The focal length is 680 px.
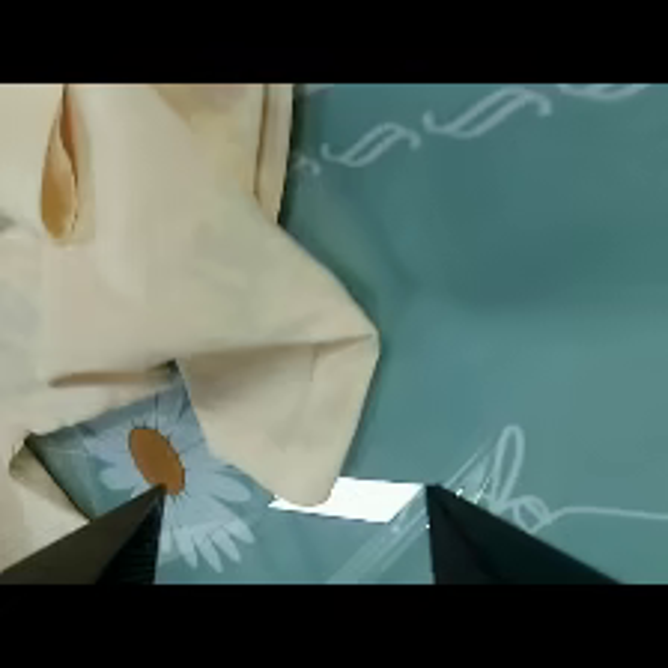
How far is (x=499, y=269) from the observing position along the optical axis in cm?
19.4

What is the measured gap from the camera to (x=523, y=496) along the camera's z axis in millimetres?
212

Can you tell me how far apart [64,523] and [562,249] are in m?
0.351

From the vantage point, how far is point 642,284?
0.172 m

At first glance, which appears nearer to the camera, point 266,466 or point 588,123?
point 588,123

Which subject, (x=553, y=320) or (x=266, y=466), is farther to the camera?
(x=266, y=466)

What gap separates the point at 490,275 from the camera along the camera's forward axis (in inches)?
7.71

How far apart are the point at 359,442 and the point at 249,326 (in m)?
0.062

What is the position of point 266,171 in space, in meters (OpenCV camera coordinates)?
(-0.008, -0.065, 0.222)

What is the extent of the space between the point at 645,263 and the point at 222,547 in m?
0.239

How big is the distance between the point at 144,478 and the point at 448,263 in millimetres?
223

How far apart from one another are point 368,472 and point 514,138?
5.02 inches

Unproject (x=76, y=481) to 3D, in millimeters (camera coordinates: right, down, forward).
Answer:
(-131, 68, 417)

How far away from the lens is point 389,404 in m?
0.235

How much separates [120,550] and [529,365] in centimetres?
12.3

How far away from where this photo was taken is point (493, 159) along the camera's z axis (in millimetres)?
182

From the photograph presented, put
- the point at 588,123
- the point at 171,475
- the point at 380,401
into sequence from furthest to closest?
the point at 171,475
the point at 380,401
the point at 588,123

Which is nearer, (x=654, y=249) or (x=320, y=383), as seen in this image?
(x=654, y=249)

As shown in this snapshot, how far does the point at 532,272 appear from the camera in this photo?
0.188 m

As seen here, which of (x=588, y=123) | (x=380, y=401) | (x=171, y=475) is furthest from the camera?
(x=171, y=475)

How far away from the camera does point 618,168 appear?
0.164m

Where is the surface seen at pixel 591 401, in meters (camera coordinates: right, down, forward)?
(0.083, 0.008, 0.189)

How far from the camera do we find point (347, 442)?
0.247 metres
